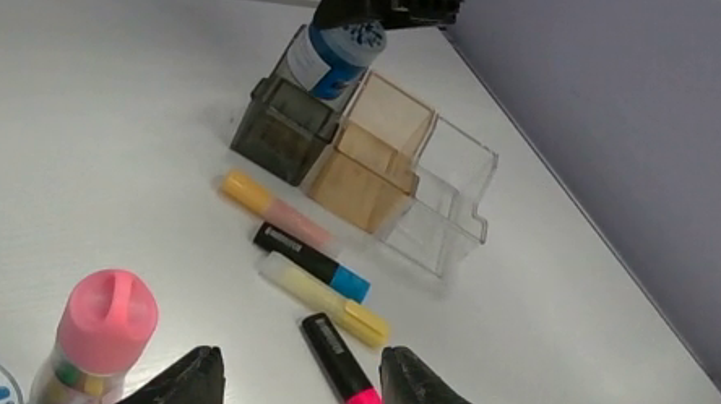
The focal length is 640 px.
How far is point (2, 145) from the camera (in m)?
0.461
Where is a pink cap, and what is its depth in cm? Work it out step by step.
Pixel: (109, 320)
Edge pixels: (84, 369), (131, 273)
Span in pixels = √((131 - 84)² + (369 - 273)²) = 107 px
Physical span ≈ 5.0 cm
Distance = focal length · physical span / span in pixels = 640 · 5.0 / 107 = 29.9 cm
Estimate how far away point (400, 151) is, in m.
0.678
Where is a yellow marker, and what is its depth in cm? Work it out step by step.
Pixel: (358, 320)
Edge pixels: (265, 260), (387, 340)
Span in pixels = √((387 - 265)² + (340 - 260)²) = 146 px
Physical span ≈ 11.8 cm
Distance = focal length · physical span / span in pixels = 640 · 11.8 / 146 = 51.7 cm
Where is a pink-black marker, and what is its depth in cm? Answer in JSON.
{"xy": [346, 377], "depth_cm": 47.6}
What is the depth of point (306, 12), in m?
0.786
